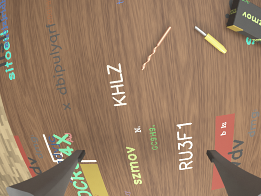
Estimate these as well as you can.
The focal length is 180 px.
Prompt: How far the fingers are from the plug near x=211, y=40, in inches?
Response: Around 6.0 in.

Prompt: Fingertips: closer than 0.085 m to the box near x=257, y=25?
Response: No.

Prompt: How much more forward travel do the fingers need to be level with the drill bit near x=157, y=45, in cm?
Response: Around 8.6 cm.

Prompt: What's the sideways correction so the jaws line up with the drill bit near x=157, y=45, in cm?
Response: Right 1.4 cm.

